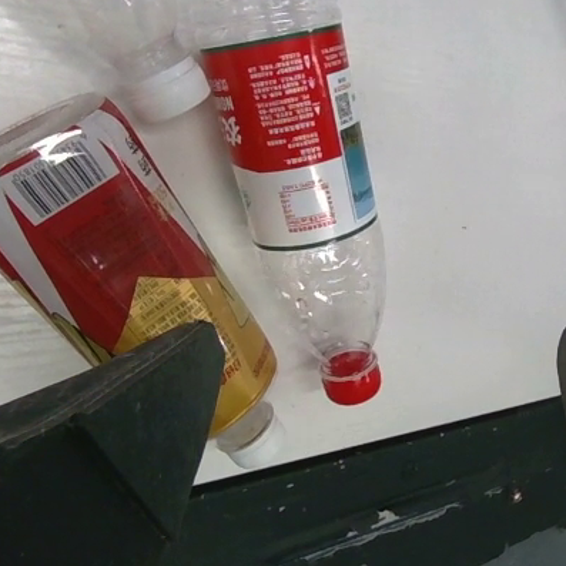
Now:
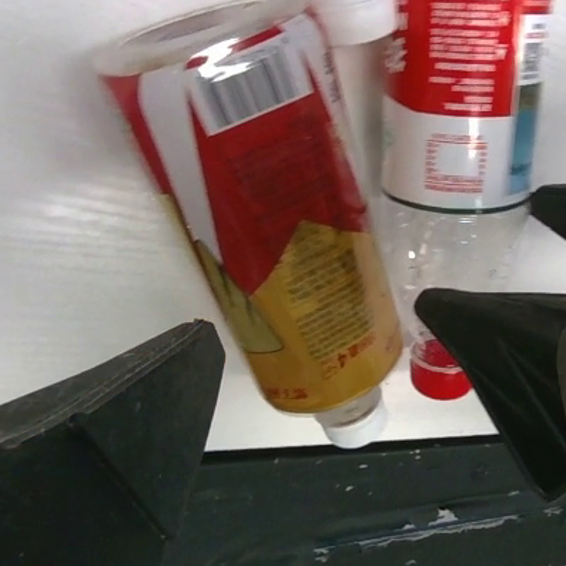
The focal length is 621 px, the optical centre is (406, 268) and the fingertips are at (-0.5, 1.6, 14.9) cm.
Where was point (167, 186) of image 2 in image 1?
[13, 273]
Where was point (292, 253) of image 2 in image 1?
[139, 306]
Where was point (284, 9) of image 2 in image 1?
[84, 108]
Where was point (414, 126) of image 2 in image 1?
[265, 184]
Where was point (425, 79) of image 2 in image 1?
[264, 145]
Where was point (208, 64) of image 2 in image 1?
[19, 168]
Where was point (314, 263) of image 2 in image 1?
[162, 311]
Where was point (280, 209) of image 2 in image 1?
[116, 272]
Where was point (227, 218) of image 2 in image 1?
[73, 290]
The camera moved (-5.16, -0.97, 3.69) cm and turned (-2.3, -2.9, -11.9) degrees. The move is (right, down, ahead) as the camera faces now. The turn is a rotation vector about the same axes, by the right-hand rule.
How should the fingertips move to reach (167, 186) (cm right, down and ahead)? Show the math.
Match in image 1: (13, 273)
Lens distortion: small
Without the rotation = (13, 273) rotated by (2.3, 2.9, 11.9) degrees = (64, 173)
Disparity in x = 64 - 167 = -103 px
Pixels from centre = 64 - 406 = -342 px
Depth = (focal length * move right - pixels from centre * move ahead) / disparity = (621 * (-5.16) - (-342) * 3.69) / (-103) = (-3204.36 - (-1261.98)) / (-103) = -1942.38 / (-103) = 18.9 cm
Right of the camera = (x - centre x) * depth / focal length = (167 - 406) * 18.9 / 621 = -7.3 cm
Down from the camera = (y - centre y) * depth / focal length = (186 - 268) * 18.9 / 621 = -2.5 cm
Offset = (right, down, depth) - fingertips = (-7.3, -2.5, 18.9) - (-0.5, 1.6, 14.9) = (-6.8, -4.1, 4.0) cm
Between the fingers? no
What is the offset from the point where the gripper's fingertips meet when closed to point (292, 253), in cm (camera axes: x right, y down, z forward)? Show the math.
Match in image 1: (139, 306)
Lens distortion: small
Without the rotation = (139, 306) rotated by (2.3, 2.9, 11.9) degrees = (176, 229)
Disparity in x = 176 - 292 = -116 px
Pixels from centre = 176 - 406 = -230 px
Depth = (focal length * move right - pixels from centre * move ahead) / disparity = (621 * (-5.16) - (-230) * 3.69) / (-116) = (-3204.36 - (-848.7)) / (-116) = -2355.66 / (-116) = 20.3 cm
Right of the camera = (x - centre x) * depth / focal length = (292 - 406) * 20.3 / 621 = -3.7 cm
Down from the camera = (y - centre y) * depth / focal length = (253 - 268) * 20.3 / 621 = -0.5 cm
Offset = (right, down, depth) - fingertips = (-3.7, -0.5, 20.3) - (-0.5, 1.6, 14.9) = (-3.2, -2.1, 5.4) cm
Between the fingers? no
